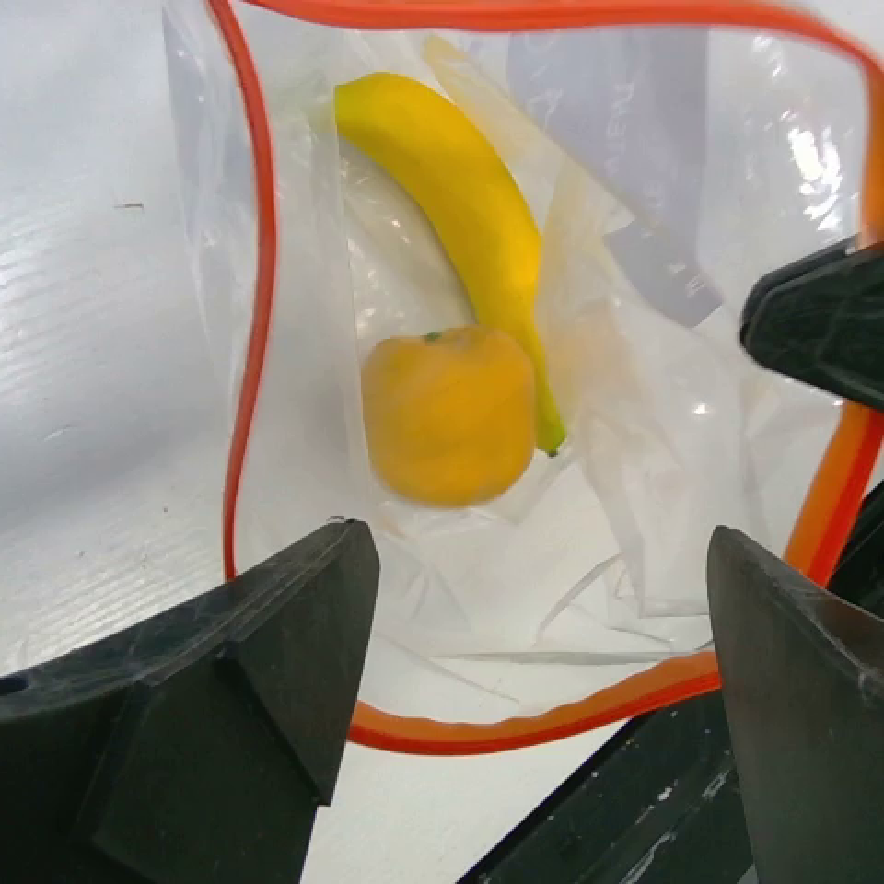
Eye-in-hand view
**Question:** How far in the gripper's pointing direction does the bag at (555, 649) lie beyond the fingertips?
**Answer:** 8.5 cm.

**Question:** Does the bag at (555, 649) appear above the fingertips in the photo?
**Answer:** No.

